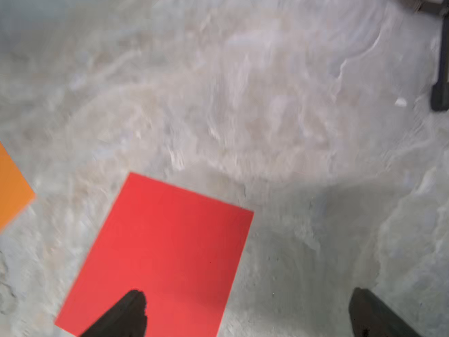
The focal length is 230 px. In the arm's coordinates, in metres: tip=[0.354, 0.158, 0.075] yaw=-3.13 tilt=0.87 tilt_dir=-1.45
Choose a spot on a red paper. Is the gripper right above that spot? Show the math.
Red paper: pixel (167, 247)
Where the gripper would land: (260, 297)
Offset right in the image ≈ -0.076 m
Offset up in the image ≈ 0.034 m
Image right, in the arm's axes = (cos(yaw), sin(yaw)) = (cos(-3.13), sin(-3.13)) = (-1.000, -0.012)
Image up, in the arm's axes = (-sin(yaw), cos(yaw)) = (0.012, -1.000)
Move = offset right * image right + offset up * image up = -0.076 * (-1.000, -0.012) + 0.034 * (0.012, -1.000) = (0.076, -0.033) m
New position = tip + move = (0.354, 0.158) + (0.076, -0.033) = (0.430, 0.125) m
Distance to move = sqrt(0.076^2 + (-0.033)^2) = 0.083 m
Lined up (within 0.02 m)? 0.083 >= 0.02, so no
